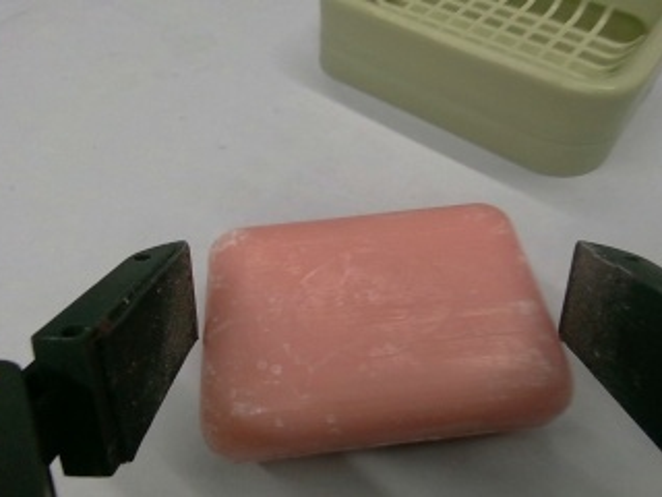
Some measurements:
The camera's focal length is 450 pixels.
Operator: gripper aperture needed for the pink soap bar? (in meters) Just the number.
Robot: 0.046
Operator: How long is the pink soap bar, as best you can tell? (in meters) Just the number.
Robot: 0.066
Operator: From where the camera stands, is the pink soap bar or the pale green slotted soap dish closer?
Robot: pink soap bar
